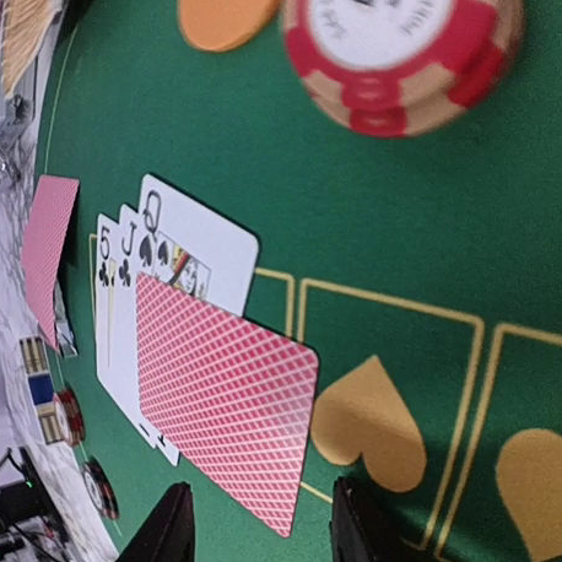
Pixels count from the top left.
Question: Suppose a leash fixed at the camera lets a toy go as far as the chip located at (365,53) at most. Could the toy get to the orange disc?
Answer: No

Question: Suppose the chip located at (365,53) and the orange disc were shifted, keeping their distances from the camera, so it looked straight through both. Which would be at the back, the orange disc or the chip located at (365,53)?
Answer: The orange disc

Question: To crop away whatever lies beyond the orange disc, on the side opposite the chip located at (365,53), which edge of the image would you trim, right or left?
Answer: Left

Question: Sweeping across the picture rightward, which of the chip located at (365,53) or the orange disc gets touched first?
Answer: The orange disc

